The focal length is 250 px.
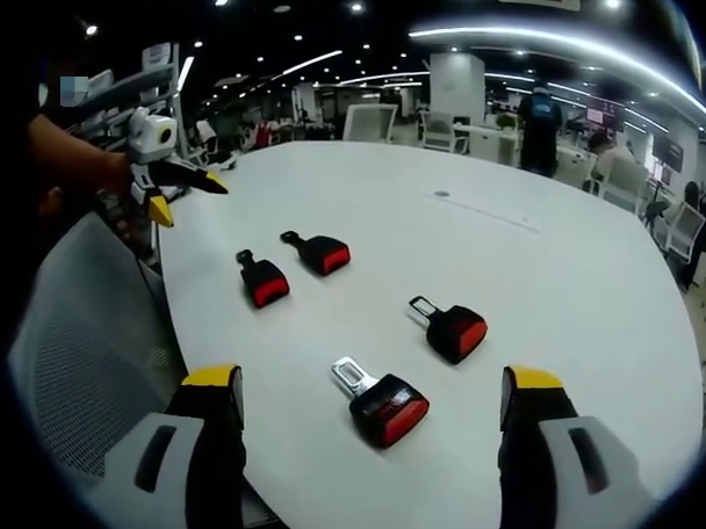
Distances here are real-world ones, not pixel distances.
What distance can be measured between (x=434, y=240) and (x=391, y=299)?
0.158 meters

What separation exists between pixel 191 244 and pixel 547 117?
2.861m

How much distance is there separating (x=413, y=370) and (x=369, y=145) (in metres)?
1.359

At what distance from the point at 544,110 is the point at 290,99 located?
6141mm

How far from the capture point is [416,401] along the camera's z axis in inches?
6.30

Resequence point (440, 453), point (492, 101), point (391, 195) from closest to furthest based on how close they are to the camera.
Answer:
point (440, 453)
point (391, 195)
point (492, 101)

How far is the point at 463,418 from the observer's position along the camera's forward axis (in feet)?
0.528

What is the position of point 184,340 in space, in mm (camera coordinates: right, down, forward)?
(-223, 100, 256)

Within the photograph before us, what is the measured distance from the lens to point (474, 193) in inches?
22.35

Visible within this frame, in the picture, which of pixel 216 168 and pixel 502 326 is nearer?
pixel 502 326

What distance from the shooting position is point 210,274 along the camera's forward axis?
1.230 feet

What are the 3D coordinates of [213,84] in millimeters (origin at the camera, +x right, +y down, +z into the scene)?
(-3781, -4761, 4380)

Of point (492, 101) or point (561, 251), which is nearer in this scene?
point (561, 251)

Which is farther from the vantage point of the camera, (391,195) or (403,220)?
(391,195)

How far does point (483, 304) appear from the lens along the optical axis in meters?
0.264

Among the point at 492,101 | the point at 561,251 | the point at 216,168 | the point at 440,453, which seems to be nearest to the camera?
the point at 440,453

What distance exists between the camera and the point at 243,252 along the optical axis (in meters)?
0.412

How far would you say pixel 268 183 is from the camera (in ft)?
2.675

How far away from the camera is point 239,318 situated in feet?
0.941

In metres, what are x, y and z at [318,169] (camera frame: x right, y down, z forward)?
(-0.134, -0.364, 0.892)

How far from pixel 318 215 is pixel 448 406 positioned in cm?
44.5

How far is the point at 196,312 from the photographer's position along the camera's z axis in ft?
0.980

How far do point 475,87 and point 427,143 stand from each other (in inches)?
107.55
